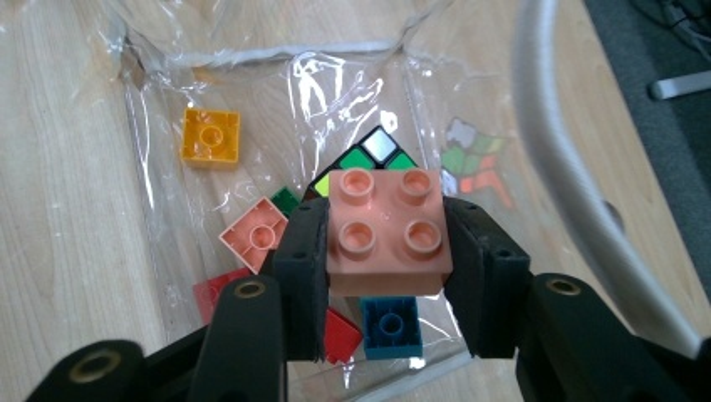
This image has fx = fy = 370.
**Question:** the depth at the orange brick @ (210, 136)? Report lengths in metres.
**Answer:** 0.22 m from the camera.

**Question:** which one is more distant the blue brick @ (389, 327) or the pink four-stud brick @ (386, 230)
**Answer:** The blue brick.

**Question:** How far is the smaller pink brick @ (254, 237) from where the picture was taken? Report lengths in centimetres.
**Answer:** About 19 cm.

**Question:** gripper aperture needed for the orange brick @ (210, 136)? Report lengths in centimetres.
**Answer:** Just about 3 cm.

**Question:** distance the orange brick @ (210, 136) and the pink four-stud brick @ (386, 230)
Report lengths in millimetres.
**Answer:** Around 165 mm.

